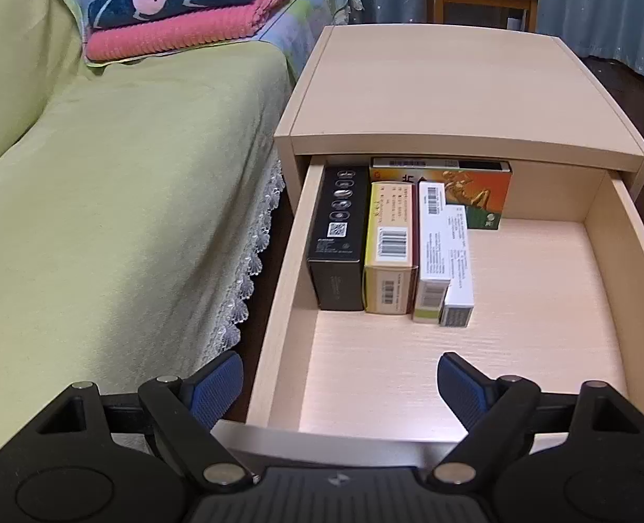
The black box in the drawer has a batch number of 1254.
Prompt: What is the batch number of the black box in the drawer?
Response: Batch number 1254

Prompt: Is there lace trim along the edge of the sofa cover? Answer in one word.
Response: Yes

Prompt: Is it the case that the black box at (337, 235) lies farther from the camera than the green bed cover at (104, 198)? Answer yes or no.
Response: no

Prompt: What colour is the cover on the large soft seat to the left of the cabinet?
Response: The cover is light green.

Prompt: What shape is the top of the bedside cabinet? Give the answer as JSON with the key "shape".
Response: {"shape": "rectangle"}

